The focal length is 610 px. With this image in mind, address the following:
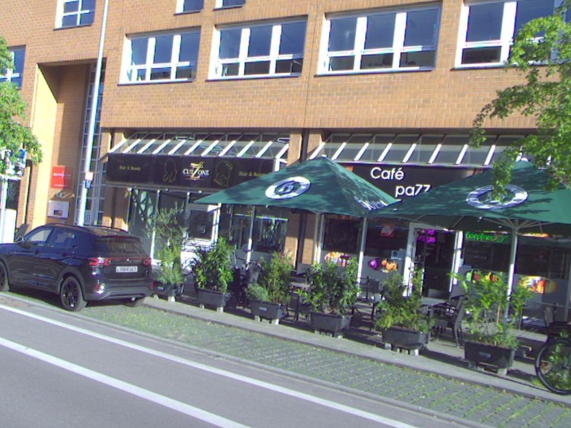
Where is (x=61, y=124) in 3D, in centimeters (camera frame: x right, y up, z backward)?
(-936, 362, -2465)

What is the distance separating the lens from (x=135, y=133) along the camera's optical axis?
72.6ft

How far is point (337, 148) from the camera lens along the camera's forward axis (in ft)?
58.7

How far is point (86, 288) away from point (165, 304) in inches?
91.8

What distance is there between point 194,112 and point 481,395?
46.5 ft

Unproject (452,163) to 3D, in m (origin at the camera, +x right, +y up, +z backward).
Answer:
(4.46, 1.31, -17.16)

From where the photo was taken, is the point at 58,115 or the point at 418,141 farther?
the point at 58,115

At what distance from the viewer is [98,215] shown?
22739 mm

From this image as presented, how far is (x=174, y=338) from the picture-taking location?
9639 mm

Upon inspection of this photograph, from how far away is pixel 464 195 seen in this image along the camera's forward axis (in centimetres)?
1105

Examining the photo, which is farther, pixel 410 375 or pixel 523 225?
pixel 523 225

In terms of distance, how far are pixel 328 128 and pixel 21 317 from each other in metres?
10.8

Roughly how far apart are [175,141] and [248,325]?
1076cm

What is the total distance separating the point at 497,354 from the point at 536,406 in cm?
146

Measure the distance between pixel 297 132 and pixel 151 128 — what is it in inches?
218

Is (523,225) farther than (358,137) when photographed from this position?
No

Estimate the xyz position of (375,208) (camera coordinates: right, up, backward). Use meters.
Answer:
(1.76, 0.09, -12.42)

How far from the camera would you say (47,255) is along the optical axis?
11.7 metres

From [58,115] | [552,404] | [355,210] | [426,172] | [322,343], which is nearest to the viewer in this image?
[552,404]

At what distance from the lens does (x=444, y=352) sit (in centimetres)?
1074

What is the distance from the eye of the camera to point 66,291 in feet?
36.7

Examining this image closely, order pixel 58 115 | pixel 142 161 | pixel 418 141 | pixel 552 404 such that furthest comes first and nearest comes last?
pixel 58 115 > pixel 142 161 > pixel 418 141 > pixel 552 404

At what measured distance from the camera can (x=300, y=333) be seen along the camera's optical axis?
36.7 feet
